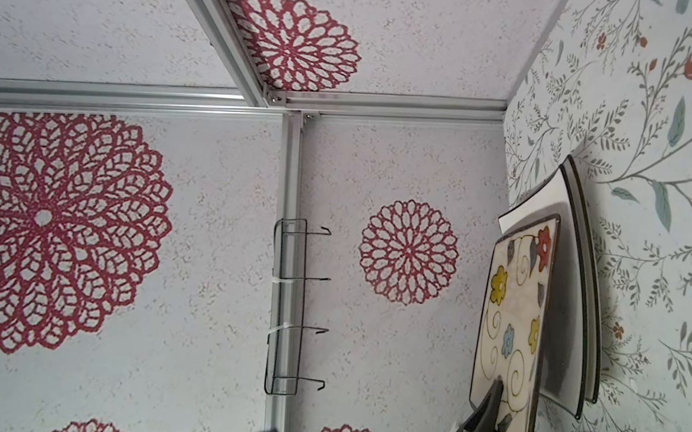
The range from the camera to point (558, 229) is 34.5 cm.
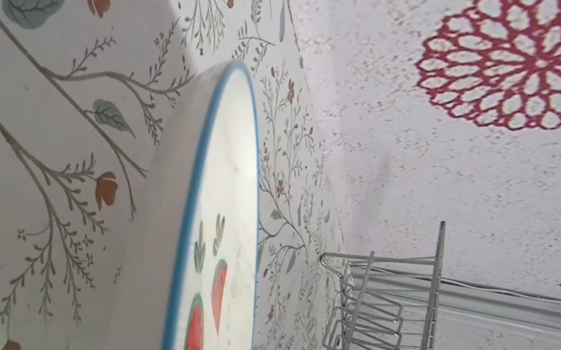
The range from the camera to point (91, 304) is 17.7 cm.
